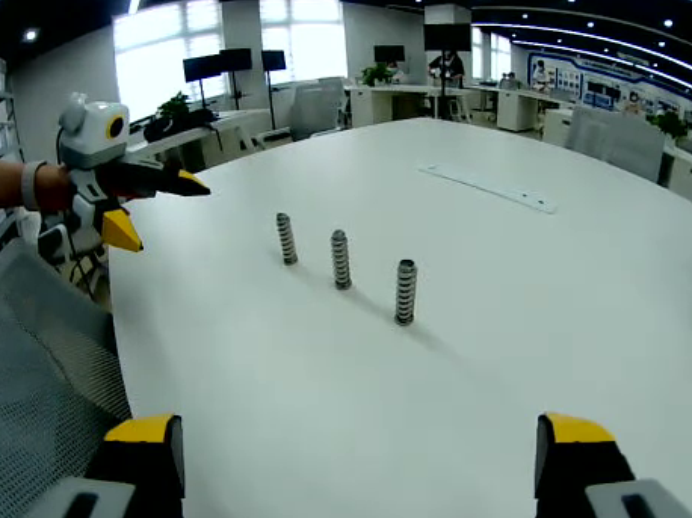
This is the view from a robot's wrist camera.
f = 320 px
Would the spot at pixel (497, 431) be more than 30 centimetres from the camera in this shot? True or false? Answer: False
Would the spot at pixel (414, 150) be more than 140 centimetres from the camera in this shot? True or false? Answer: False
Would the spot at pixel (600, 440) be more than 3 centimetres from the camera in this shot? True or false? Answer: True
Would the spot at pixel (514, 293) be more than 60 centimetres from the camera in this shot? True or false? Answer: False
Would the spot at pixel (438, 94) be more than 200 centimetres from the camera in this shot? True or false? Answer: True
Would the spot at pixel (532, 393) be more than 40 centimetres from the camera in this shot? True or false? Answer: False
